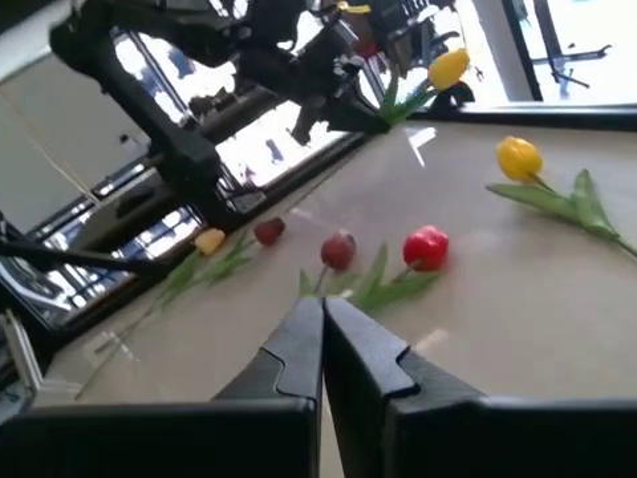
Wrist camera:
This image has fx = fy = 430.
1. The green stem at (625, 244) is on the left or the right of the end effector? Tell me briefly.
Easy: right.
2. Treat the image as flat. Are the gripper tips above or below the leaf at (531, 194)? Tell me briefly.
The gripper tips appear below the leaf at (531, 194) in the image.
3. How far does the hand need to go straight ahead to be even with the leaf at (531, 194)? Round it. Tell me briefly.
Roughly 10 inches ahead of the tips.
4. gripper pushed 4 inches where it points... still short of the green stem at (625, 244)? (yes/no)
Yes.
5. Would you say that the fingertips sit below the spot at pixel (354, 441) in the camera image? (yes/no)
No.
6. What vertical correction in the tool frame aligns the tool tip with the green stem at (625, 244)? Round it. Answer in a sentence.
The gripper should go 2 inches down.
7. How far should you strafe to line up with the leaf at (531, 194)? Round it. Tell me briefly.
From here, 8 inches to the right.
